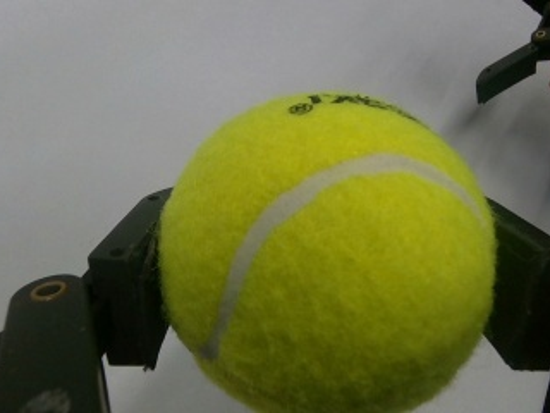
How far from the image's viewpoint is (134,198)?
192mm

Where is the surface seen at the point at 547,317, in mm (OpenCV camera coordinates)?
(54, 22, 74)

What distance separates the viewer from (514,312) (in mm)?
78

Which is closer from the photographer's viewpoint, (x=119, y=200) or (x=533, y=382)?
(x=119, y=200)

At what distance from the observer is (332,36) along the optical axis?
10.77 inches

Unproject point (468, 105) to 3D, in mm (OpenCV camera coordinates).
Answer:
(153, -79, 293)

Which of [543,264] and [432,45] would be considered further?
[432,45]

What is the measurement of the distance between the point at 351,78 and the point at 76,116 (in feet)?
0.589

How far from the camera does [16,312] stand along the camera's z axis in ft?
0.205

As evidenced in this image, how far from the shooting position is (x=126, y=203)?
190mm

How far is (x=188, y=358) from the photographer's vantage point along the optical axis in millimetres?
174

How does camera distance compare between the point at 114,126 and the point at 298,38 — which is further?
the point at 298,38

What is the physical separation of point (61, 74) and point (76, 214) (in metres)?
0.081

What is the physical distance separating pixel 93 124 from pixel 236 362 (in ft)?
0.586

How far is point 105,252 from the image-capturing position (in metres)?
0.071

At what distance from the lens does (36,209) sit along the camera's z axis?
0.578 feet

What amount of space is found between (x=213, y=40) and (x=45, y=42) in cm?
9.6
